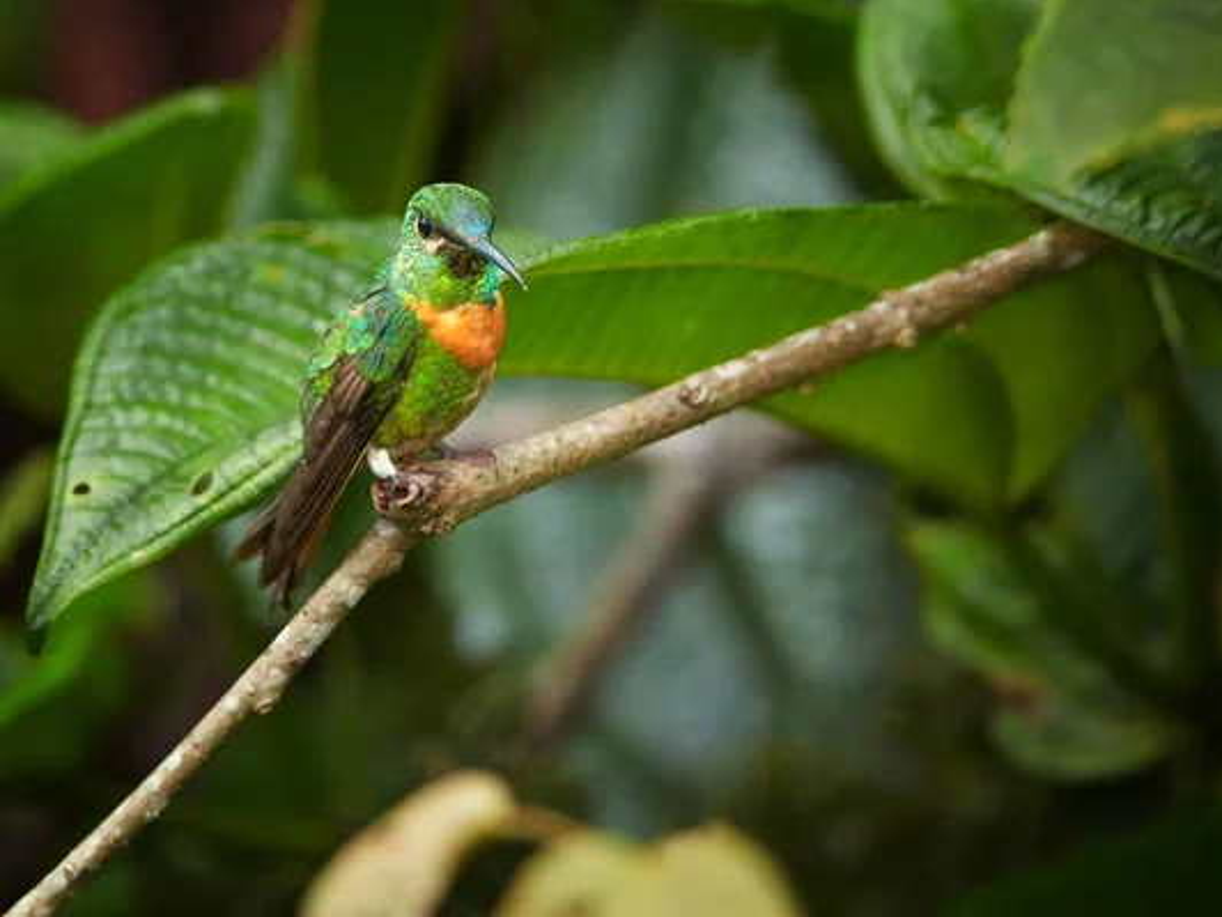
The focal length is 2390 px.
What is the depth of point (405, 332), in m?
0.520
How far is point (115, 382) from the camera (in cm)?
56.9
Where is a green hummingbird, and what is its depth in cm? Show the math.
Position in the image: (391, 373)
Edges: (263, 584), (488, 203)
Apparent size = √((488 − 263)² + (584 − 203)²) = 442 px
True size ≈ 9.7 cm
Depth = focal length × true size ÷ apparent size = 2390 × 9.7 ÷ 442 = 52.5 cm
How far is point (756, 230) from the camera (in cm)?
56.5
